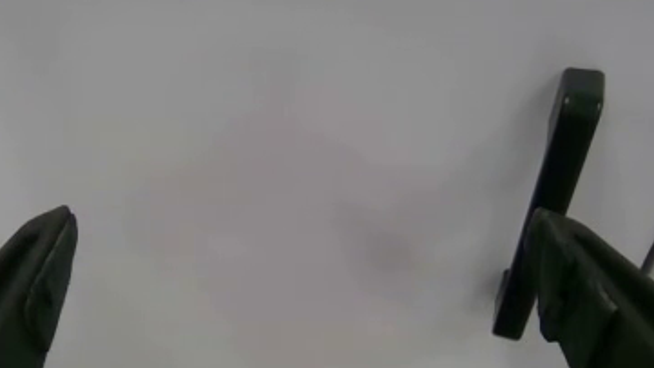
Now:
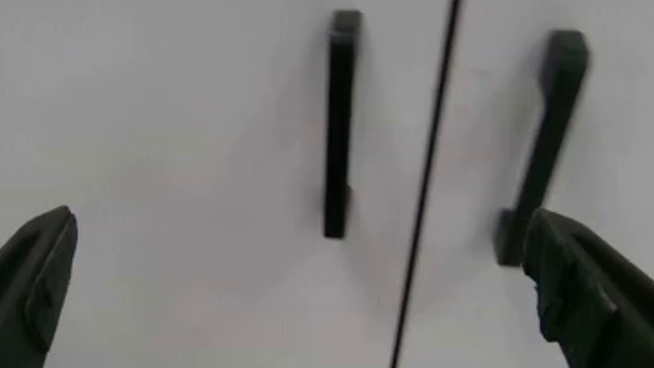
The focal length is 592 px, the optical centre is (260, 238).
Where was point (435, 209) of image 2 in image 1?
hidden
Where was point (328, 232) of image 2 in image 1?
[505, 324]
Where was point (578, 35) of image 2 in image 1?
out of view
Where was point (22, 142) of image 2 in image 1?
[155, 169]
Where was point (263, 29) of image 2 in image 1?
[468, 82]
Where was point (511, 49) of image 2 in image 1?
out of view
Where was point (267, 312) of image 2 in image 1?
out of view
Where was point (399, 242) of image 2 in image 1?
hidden
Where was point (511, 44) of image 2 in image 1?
out of view
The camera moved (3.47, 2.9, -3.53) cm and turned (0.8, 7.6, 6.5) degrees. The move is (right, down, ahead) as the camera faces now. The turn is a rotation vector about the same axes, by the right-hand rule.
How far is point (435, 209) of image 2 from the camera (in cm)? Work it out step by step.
In image 1: hidden, so can't triangulate
Depth ~ 25.9 cm
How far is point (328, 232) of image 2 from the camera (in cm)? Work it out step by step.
In image 1: (505, 324)
Lens distortion: small
Without the rotation = (505, 324) rotated by (-0.8, -7.6, -6.5) degrees = (426, 306)
Shift in x = 426 - 328 = 98 px
Pixels from centre = 426 - 260 = 166 px
Depth = (focal length * move right - pixels from centre * move ahead) / shift = (592 * 3.47 - 166 * (-3.53)) / 98 = (2054.24 - (-585.98)) / 98 = 2640.22 / 98 = 26.9 cm
